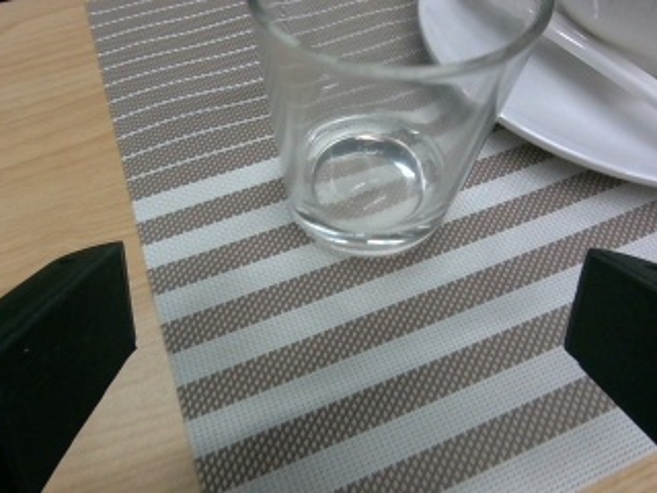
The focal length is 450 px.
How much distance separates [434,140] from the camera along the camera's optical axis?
0.115m

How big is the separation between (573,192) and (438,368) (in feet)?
0.315

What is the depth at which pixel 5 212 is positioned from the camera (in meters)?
0.175

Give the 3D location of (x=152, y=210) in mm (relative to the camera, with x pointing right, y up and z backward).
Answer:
(-71, 14, -176)

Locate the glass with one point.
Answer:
(380,132)

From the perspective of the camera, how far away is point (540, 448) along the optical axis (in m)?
0.135

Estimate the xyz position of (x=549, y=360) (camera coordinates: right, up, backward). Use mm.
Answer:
(72, -37, -149)

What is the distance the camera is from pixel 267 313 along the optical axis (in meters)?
0.155

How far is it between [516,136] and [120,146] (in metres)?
0.175

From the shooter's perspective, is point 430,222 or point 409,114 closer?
point 409,114

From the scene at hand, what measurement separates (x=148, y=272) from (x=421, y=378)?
0.103 metres

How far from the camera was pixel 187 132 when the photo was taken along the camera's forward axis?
0.647 ft

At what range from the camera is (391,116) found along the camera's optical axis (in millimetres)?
106

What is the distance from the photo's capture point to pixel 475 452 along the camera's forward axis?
0.134 metres

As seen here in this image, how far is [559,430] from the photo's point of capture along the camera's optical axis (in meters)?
0.138

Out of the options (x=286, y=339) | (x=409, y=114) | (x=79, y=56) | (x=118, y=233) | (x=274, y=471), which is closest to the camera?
(x=409, y=114)

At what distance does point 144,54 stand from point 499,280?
20.1 centimetres

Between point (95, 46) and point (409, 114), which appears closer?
point (409, 114)
